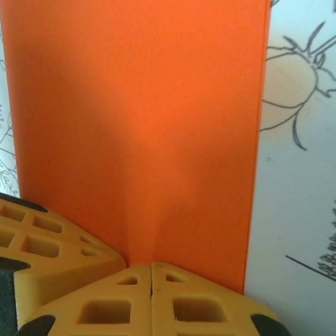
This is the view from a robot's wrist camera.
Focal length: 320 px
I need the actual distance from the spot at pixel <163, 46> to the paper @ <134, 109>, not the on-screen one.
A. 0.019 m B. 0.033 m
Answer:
A. 0.019 m
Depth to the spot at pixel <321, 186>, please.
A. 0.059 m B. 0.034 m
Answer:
A. 0.059 m
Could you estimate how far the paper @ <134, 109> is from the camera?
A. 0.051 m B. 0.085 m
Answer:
B. 0.085 m
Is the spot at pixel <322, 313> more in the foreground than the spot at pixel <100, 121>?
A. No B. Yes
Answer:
B. Yes
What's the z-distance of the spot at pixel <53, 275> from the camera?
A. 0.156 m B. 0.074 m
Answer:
B. 0.074 m
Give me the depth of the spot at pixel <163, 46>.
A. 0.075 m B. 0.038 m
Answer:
A. 0.075 m
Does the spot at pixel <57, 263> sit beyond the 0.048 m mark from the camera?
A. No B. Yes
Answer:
B. Yes
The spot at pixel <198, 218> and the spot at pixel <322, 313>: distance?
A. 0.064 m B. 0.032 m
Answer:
B. 0.032 m
